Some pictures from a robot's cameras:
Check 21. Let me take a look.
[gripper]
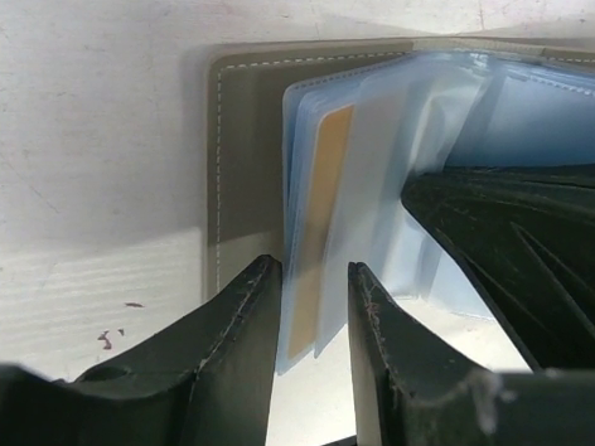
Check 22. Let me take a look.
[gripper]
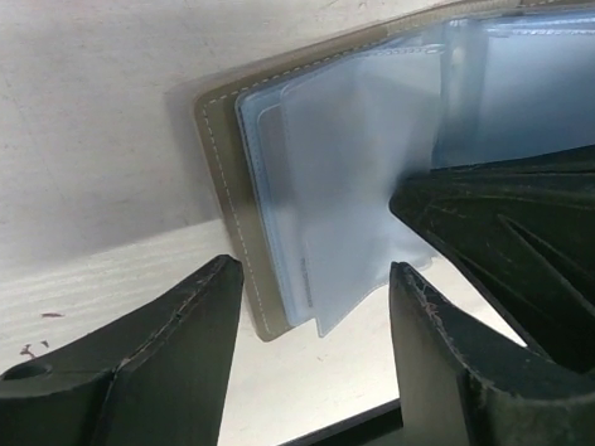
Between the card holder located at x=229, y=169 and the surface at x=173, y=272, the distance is 4 cm.
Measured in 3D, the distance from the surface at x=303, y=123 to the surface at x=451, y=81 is 5 cm.
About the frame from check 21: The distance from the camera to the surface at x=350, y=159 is 15 cm.
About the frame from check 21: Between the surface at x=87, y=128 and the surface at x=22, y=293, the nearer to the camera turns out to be the surface at x=87, y=128.
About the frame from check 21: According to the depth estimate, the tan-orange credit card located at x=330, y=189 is 15 cm from the camera.
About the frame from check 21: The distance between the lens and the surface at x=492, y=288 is 17 cm.
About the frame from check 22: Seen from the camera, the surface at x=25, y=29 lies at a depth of 12 cm.
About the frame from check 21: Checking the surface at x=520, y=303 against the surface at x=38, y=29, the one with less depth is the surface at x=38, y=29.
